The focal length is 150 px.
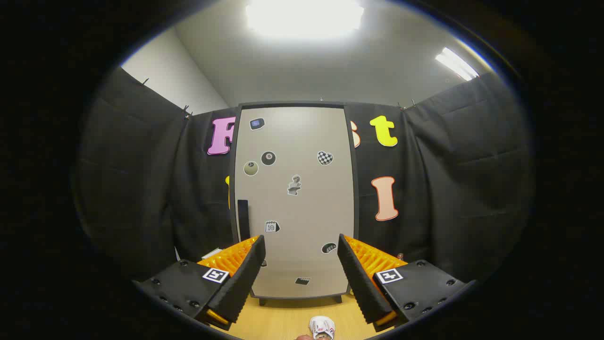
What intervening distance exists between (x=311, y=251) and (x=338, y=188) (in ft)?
0.772

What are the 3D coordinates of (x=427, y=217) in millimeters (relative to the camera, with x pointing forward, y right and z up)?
(731, 785, -308)

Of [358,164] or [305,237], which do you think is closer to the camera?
[305,237]

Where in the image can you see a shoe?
[322,326]

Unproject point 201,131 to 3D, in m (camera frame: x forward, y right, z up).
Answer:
(0.949, -0.803, 0.399)

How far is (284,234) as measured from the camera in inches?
16.45

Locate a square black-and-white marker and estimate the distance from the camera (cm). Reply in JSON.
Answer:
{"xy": [216, 275], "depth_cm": 6.1}

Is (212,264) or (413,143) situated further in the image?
(413,143)

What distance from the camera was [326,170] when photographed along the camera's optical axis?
46.1 centimetres

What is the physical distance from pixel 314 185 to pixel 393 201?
0.736 m

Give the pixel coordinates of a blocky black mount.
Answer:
[181,285]

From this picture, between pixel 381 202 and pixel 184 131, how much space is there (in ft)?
5.220

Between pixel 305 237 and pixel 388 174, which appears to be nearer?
pixel 305 237

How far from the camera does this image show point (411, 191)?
0.834 metres

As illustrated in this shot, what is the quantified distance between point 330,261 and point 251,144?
1.611ft

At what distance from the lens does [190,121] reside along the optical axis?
37.34 inches

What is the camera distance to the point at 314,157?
1.522 feet

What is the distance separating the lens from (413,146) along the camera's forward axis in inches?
33.73

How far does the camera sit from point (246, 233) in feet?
1.275

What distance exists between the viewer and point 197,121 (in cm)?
95.9
